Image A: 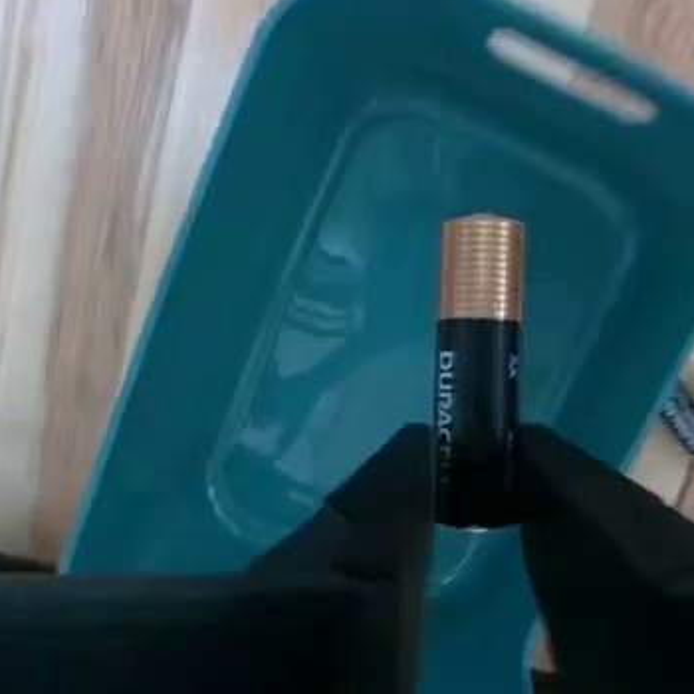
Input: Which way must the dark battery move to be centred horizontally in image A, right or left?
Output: Left.
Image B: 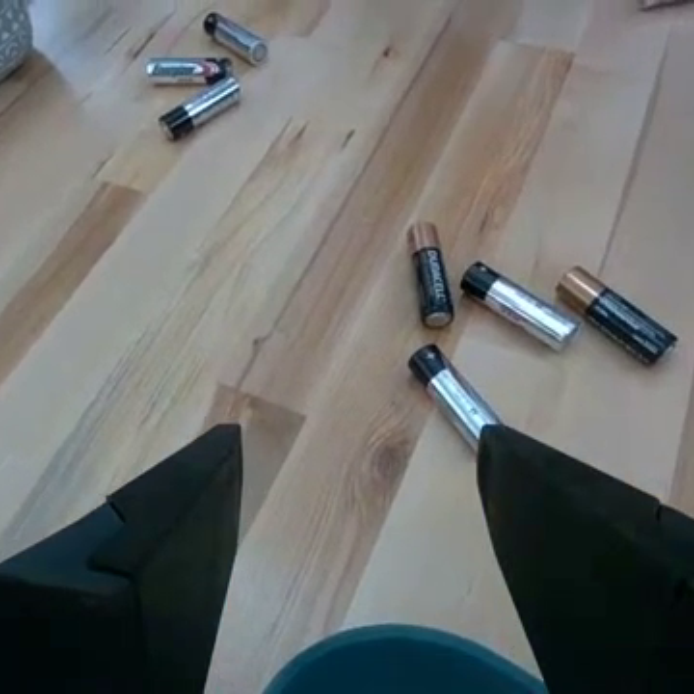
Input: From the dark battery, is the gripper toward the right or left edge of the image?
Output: Left.
